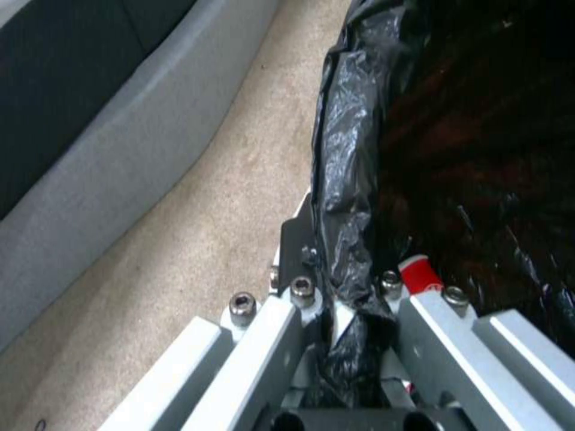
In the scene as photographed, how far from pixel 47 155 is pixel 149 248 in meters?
0.20

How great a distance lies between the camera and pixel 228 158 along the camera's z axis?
618 mm

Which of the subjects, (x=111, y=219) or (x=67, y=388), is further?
(x=111, y=219)

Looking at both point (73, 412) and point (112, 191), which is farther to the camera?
point (112, 191)

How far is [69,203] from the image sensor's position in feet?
1.46

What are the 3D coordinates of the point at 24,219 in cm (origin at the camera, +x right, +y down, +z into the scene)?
(-36.6, 0.3, 40.1)

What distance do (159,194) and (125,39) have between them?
22.3 centimetres

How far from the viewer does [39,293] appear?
1.577 feet

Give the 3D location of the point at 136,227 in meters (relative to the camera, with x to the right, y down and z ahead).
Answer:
(-0.294, 0.014, 0.567)

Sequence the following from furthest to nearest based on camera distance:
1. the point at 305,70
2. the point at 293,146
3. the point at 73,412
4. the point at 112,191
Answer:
the point at 305,70 > the point at 293,146 > the point at 112,191 > the point at 73,412

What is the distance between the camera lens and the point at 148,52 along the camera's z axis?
0.47m

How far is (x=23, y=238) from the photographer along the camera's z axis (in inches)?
16.25

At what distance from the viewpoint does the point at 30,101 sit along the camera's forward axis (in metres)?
0.35

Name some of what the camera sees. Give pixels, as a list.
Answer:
- trash bin (359, 179)
- red carton (420, 272)

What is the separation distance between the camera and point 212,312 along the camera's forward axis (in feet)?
1.55

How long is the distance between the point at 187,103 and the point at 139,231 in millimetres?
208

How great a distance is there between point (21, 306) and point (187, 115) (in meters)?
0.36

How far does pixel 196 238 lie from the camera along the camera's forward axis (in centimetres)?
53.9
